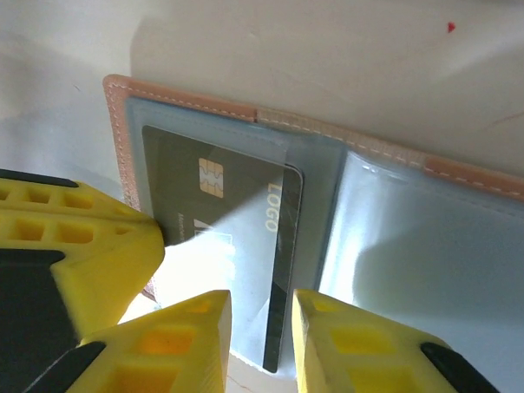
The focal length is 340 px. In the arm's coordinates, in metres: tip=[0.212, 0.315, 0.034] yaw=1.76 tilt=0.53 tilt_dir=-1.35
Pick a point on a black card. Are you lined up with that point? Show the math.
Black card: at (233, 227)
Where the gripper would land: (284, 278)
Error right in the image ≈ -0.018 m
Error up in the image ≈ 0.012 m
Image right, in the arm's axes = (cos(yaw), sin(yaw)) = (cos(1.76), sin(1.76)) = (-0.188, 0.982)
Image up, in the arm's axes = (-sin(yaw), cos(yaw)) = (-0.982, -0.188)
Move = error right × image right + error up × image up = -0.018 × (-0.188, 0.982) + 0.012 × (-0.982, -0.188) = (-0.008, -0.020) m
New position = tip + move = (0.212, 0.315) + (-0.008, -0.020) = (0.204, 0.295) m
Length of the move = √((-0.008)² + (-0.020)²) = 0.022 m
Lined up (within 0.02 m)? 0.022 ≥ 0.02, so no
